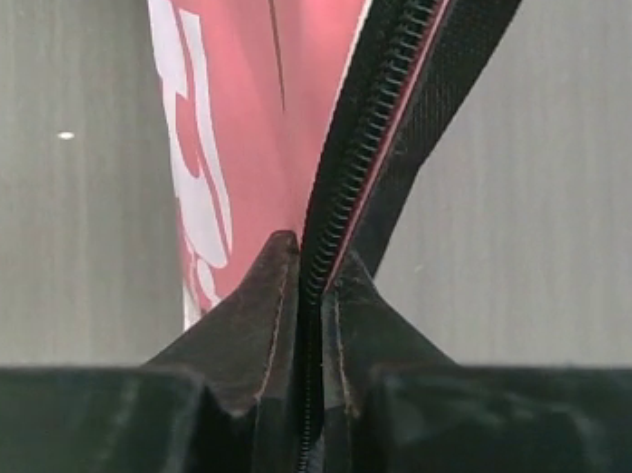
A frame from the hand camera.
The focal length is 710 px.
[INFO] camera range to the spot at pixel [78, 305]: 40.1 cm.
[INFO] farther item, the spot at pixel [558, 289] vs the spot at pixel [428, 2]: The spot at pixel [558, 289].
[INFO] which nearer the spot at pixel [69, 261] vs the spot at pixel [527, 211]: The spot at pixel [69, 261].
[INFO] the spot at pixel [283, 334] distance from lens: 9.3 cm.
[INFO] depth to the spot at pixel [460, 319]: 54.1 cm.
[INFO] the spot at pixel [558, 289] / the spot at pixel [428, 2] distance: 53.9 cm.
